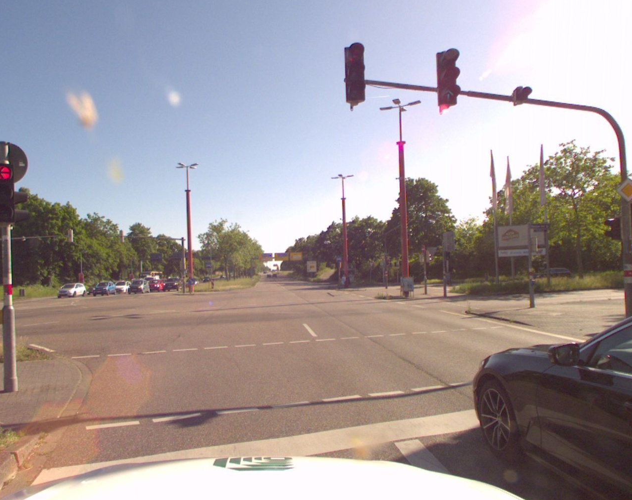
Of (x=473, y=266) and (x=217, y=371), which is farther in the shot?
(x=473, y=266)

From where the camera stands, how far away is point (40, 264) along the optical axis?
192 ft

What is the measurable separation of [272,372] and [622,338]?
5.35 metres

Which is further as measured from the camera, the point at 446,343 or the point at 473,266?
the point at 473,266

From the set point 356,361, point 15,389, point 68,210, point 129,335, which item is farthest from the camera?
point 68,210

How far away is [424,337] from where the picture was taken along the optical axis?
12.1m

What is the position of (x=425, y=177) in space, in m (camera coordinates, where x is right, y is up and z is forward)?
(14.77, 9.90, 71.64)

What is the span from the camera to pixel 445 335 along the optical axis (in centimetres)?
1273

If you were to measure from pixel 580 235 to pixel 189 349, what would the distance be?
38.1 m

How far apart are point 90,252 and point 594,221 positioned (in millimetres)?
64433

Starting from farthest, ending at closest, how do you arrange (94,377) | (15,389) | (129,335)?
1. (129,335)
2. (94,377)
3. (15,389)

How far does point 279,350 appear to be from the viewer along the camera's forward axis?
10.0 metres

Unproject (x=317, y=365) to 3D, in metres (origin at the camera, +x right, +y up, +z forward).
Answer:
(-0.01, -1.99, 8.44)

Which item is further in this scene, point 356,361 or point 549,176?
point 549,176

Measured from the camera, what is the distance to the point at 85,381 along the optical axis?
22.7ft

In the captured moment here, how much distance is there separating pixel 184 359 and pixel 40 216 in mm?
62072

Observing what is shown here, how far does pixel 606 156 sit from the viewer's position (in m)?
38.7

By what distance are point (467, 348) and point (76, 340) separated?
9.21m

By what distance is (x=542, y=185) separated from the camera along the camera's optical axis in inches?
1444

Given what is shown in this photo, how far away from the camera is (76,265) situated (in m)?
73.7

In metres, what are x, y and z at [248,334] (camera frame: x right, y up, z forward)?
(-1.86, -2.25, 12.69)

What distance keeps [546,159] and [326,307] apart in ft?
74.1

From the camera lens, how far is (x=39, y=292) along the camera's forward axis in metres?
59.2
